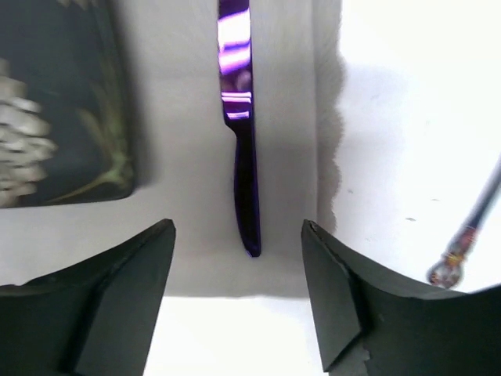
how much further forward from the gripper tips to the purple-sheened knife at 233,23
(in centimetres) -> Around 10.4 cm.
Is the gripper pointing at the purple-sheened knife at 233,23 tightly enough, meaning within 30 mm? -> No.
